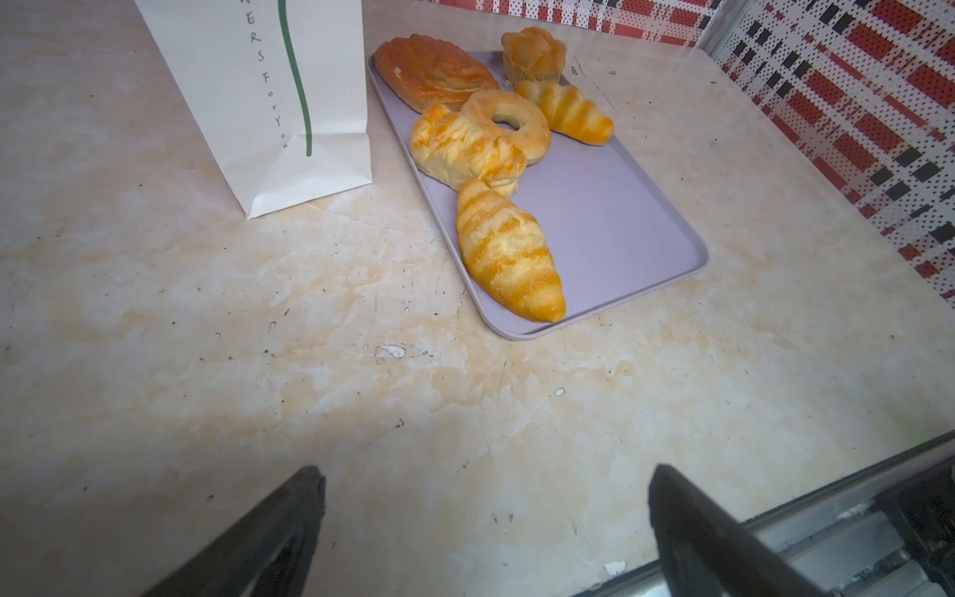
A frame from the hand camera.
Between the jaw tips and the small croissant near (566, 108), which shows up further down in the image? The jaw tips
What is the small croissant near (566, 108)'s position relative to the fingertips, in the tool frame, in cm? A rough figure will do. 10 cm to the right, 9 cm up, 39 cm forward
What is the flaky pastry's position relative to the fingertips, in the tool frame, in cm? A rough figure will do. 2 cm to the left, 6 cm up, 27 cm forward
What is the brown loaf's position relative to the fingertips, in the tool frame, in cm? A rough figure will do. 5 cm to the left, 13 cm up, 36 cm forward
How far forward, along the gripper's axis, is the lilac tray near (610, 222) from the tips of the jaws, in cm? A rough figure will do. 29 cm
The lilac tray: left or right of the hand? Right
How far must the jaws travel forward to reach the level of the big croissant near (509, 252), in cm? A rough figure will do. 18 cm
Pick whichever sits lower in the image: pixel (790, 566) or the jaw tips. Pixel (790, 566)
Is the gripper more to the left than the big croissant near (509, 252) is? Yes
